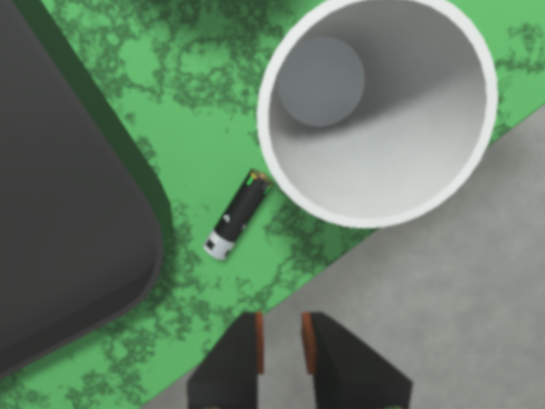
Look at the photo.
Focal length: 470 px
Along the viewing direction, how far away is the spot at (275, 357)? Answer: approx. 118.0 centimetres
Kindly provide the distance between the cup at (377, 106) and the battery at (238, 213). Answer: approx. 8.6 centimetres
camera to the battery at (238, 213) distance pls Answer: approx. 23.8 centimetres
Estimate the extra distance from the camera to the spot at (320, 119) compared with the spot at (465, 23). Answer: approx. 10.7 centimetres
Tell me whether the spot at (490, 204) is closer to the camera than the cup at (377, 106). Answer yes or no. Answer: no
the spot at (134, 255) or the spot at (490, 180) nearer to camera Answer: the spot at (134, 255)
What distance is there between the spot at (483, 360) and the spot at (275, 357)? Answer: approx. 53.9 centimetres
need distance the spot at (490, 204) to the spot at (490, 180) Answer: approx. 5.7 centimetres
